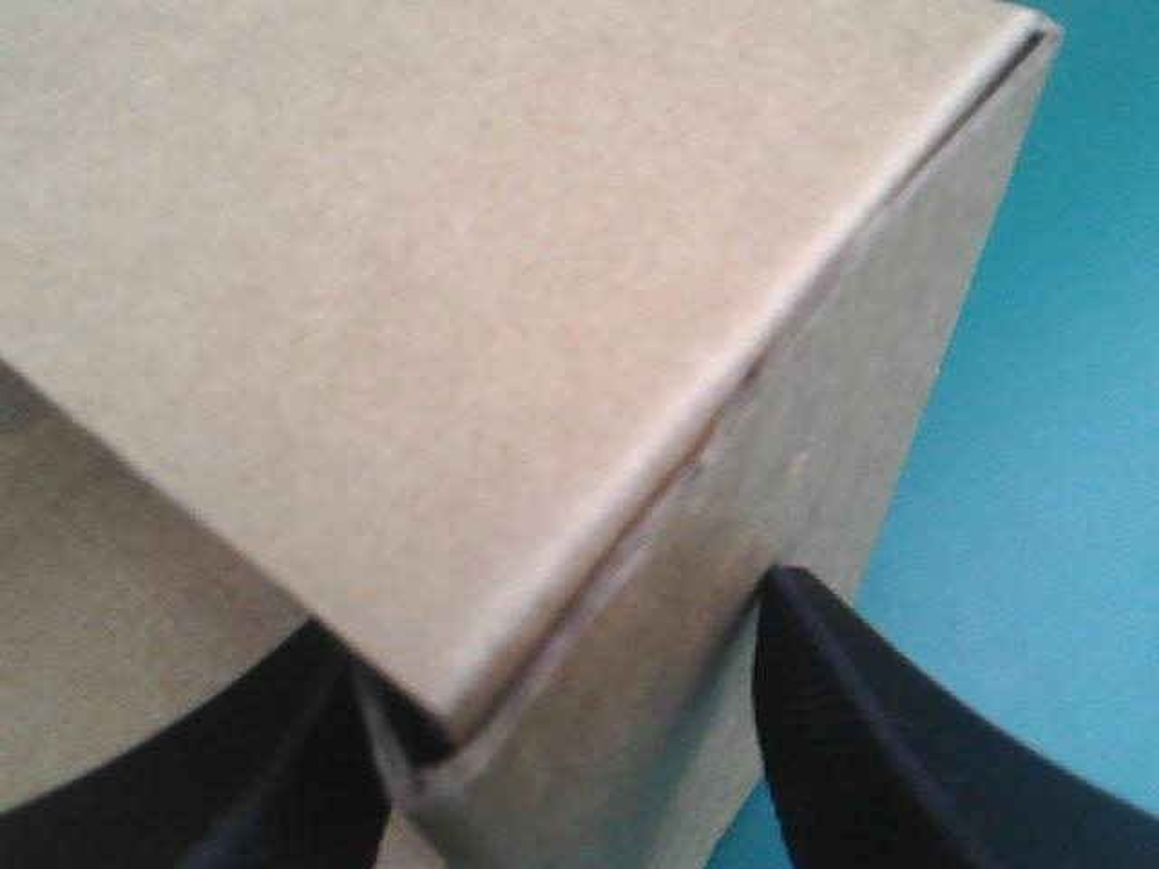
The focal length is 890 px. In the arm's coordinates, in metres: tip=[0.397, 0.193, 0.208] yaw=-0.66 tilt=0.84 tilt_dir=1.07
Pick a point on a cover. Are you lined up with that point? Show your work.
Cover: at (526, 272)
Where the gripper would land, going straight down: (587, 628)
Gap right in the image ≈ 0.002 m
Gap up in the image ≈ 0.020 m
Image right, in the arm's axes = (cos(yaw), sin(yaw)) = (cos(-0.66), sin(-0.66)) = (0.790, -0.613)
Image up, in the arm's axes = (-sin(yaw), cos(yaw)) = (0.613, 0.790)
Move = gap right × image right + gap up × image up = 0.002 × (0.790, -0.613) + 0.020 × (0.613, 0.790) = (0.014, 0.015) m
Goal = tip + move = (0.397, 0.193) + (0.014, 0.015) = (0.411, 0.208) m
Length of the move = √(0.014² + 0.015²) = 0.021 m
Lined up (within 0.02 m)? 0.021 ≥ 0.02, so no
